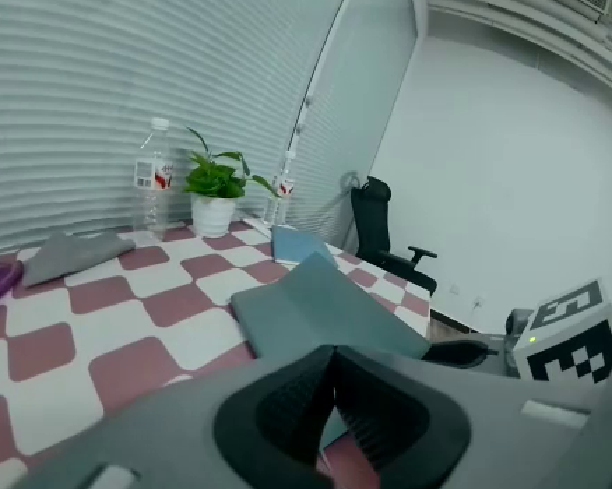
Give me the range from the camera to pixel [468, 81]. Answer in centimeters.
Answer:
118.7 centimeters
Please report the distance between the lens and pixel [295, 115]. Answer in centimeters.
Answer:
68.6 centimeters
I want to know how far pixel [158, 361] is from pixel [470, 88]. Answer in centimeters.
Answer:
229.1 centimeters
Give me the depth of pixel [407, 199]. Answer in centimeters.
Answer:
163.1 centimeters
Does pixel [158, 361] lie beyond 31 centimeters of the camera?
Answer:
No
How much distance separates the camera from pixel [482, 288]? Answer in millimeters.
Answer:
1515 millimeters
